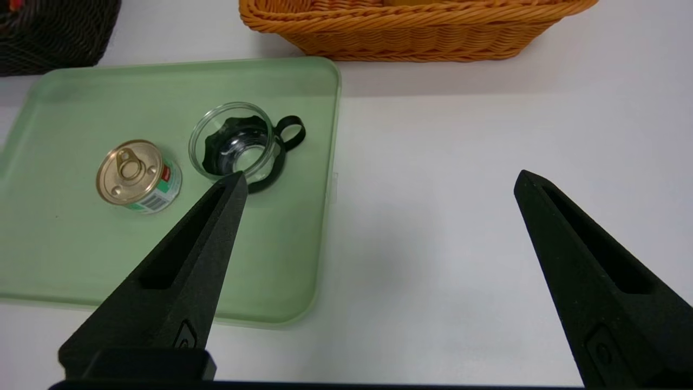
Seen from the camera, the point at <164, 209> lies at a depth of 34 cm.
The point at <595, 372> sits 8 cm from the camera.
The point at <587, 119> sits 31 cm from the camera.
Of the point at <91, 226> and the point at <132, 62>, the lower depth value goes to the point at <91, 226>.
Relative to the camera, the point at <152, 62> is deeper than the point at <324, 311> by 14 cm.
